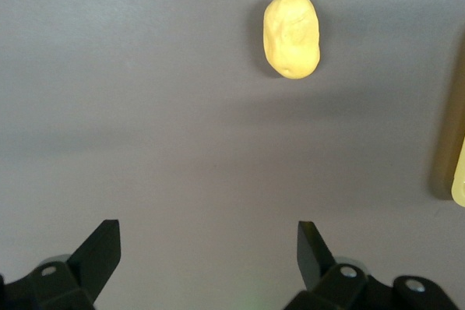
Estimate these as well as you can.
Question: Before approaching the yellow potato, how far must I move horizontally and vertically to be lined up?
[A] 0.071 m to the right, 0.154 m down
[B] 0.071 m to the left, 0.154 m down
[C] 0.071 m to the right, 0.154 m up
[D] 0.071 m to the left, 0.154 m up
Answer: [C]

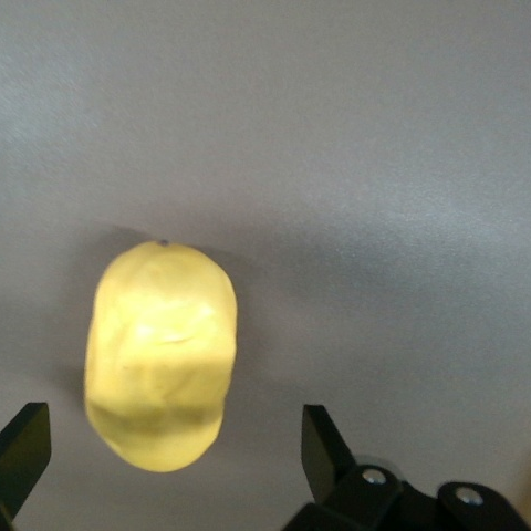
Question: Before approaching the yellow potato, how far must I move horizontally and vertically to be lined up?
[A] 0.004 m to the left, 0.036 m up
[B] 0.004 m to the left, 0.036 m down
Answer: [A]

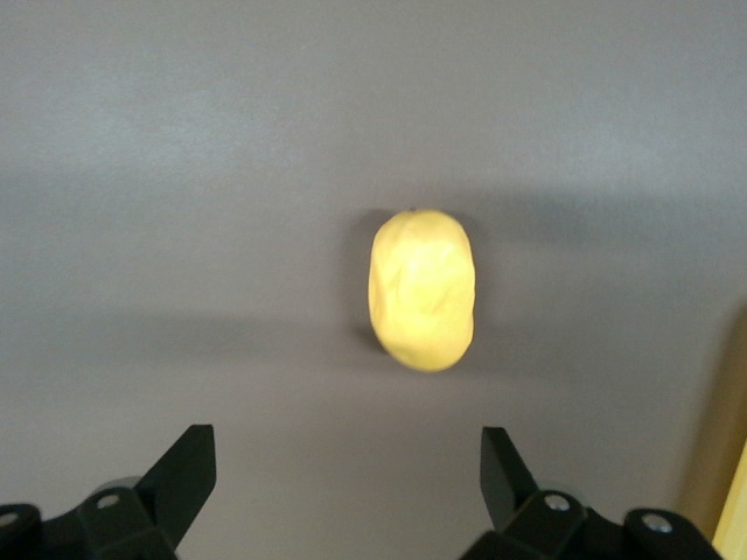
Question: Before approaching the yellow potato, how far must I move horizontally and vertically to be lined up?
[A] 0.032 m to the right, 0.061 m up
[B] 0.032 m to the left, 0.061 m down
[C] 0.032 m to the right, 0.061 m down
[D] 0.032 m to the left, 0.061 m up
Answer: [A]

